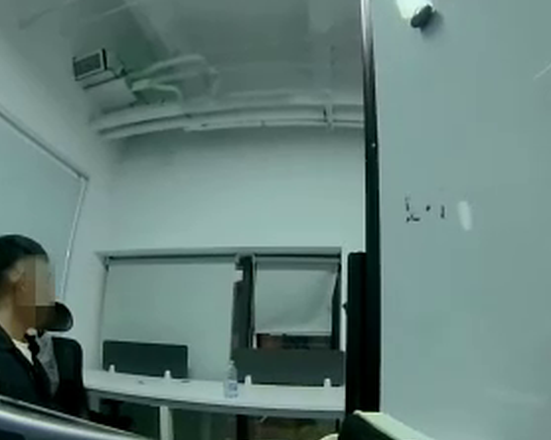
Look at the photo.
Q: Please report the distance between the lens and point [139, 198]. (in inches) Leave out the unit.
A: 109
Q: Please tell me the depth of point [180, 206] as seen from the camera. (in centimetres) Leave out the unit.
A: 264
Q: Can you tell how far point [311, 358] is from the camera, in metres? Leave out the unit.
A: 1.85
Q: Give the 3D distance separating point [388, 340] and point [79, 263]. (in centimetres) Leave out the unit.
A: 286
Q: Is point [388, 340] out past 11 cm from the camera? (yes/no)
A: Yes
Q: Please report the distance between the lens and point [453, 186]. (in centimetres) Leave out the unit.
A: 20
